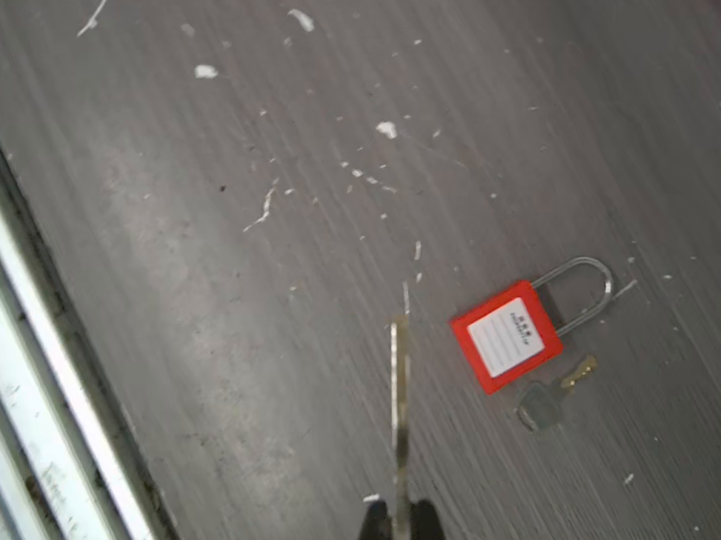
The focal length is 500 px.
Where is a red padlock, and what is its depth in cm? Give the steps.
Pixel: (508, 337)
Opposite edges: (518, 281), (559, 352)
Size in the image = √((559 - 518)² + (352 - 281)²) = 82 px
True size ≈ 3.9 cm
Distance = focal length × true size / size in the image = 500 × 3.9 / 82 = 23.8 cm
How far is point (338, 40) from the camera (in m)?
0.279
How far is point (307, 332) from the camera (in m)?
0.268
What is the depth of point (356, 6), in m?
0.281
